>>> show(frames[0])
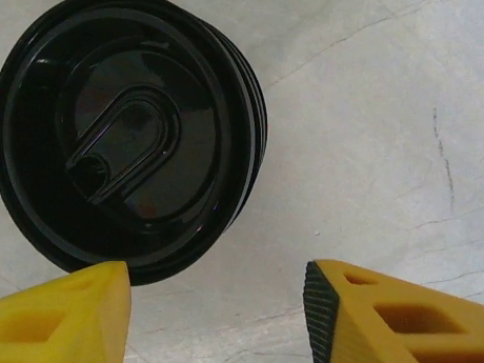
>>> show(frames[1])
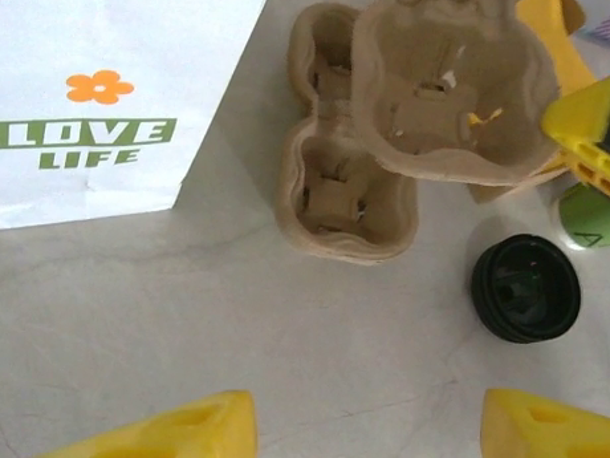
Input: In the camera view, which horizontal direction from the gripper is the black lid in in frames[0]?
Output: Left
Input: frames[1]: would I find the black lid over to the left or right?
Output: Right
